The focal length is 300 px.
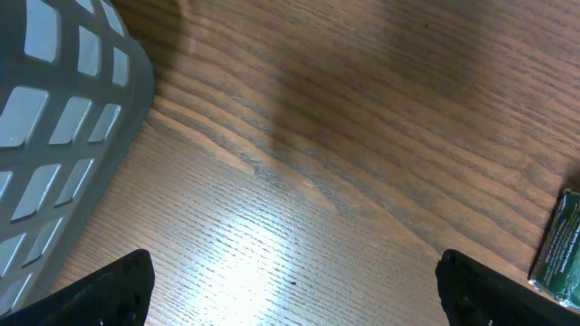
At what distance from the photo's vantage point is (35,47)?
9.2cm

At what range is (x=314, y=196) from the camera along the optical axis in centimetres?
19.2

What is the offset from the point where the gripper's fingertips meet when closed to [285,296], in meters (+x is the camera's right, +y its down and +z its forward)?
(-0.003, 0.056, 0.103)

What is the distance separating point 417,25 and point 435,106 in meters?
0.051

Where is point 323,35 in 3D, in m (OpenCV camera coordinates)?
(0.019, -0.081, 0.186)

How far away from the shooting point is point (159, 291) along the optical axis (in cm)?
20.6

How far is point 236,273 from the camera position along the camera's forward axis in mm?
200

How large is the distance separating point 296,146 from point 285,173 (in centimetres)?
1.9

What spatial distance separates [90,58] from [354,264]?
18.0 cm

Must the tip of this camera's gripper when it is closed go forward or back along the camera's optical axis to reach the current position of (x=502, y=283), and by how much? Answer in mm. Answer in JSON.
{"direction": "back", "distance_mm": 26}

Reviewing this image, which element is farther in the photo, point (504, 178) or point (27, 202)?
point (504, 178)

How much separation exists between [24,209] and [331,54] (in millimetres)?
175

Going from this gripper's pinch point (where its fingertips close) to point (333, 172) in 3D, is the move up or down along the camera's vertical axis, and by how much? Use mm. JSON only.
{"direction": "up", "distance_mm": 28}

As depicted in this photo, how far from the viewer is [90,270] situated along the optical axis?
21.0cm

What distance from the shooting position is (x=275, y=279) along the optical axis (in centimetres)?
19.8

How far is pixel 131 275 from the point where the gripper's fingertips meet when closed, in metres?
0.046

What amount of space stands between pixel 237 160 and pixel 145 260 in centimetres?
10.9

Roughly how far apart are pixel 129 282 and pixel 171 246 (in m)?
0.129

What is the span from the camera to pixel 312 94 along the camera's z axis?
18.9 centimetres

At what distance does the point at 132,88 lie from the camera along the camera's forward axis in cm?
16.0

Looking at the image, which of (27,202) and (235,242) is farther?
(235,242)

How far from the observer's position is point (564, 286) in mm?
166

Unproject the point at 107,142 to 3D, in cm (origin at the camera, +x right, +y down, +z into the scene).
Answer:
(-10.3, -1.2, 16.2)

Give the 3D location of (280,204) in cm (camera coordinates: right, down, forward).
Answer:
(-0.8, 2.7, 19.4)
